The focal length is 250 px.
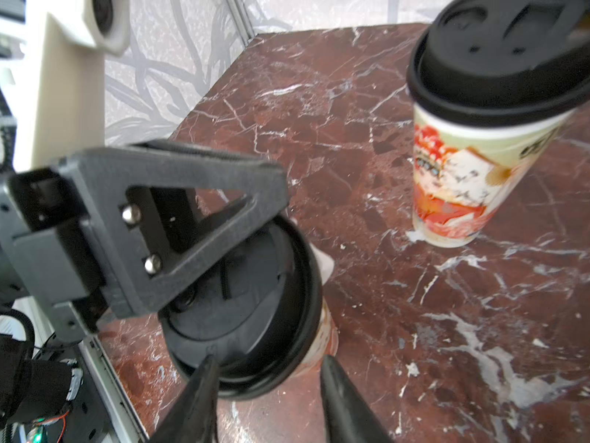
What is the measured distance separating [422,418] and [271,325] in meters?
0.197

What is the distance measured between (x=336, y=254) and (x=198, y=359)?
0.731 feet

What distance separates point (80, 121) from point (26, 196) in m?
0.046

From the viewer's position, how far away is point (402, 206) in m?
0.310

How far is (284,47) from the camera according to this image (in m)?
0.584

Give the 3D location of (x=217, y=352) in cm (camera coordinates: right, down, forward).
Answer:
(-3.2, 5.0, 9.9)

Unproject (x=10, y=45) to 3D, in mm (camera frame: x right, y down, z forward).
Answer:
(-119, -69, 91)

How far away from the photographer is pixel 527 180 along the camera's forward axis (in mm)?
286

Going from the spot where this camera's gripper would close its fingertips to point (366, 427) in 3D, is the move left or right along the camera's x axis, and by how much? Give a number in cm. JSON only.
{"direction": "right", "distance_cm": 2.8}

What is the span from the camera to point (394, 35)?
47.3 cm

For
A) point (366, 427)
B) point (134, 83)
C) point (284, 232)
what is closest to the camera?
point (366, 427)

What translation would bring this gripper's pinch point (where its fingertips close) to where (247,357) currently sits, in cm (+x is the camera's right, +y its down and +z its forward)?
(-0.9, -0.1, 0.2)

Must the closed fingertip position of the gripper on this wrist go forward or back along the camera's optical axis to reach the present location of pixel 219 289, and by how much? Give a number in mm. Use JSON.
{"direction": "forward", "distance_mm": 17}

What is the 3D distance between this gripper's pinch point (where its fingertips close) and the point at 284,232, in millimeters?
51

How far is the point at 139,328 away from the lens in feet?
1.086

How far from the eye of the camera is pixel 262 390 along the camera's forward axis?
102 mm

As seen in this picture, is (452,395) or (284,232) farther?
(452,395)

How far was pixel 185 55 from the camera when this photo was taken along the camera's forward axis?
23.42 inches

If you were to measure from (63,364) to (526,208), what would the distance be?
571 mm

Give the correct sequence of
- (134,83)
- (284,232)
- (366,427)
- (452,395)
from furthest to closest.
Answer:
(134,83) > (452,395) > (284,232) > (366,427)

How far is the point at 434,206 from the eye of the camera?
8.79 inches

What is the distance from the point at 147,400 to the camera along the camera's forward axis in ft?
0.918

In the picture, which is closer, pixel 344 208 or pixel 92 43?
pixel 92 43

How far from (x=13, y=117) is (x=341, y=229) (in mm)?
290

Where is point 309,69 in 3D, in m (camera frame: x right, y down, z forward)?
(0.027, -0.284, 0.508)

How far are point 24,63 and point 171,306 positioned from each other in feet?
0.356

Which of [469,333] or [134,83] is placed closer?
[469,333]
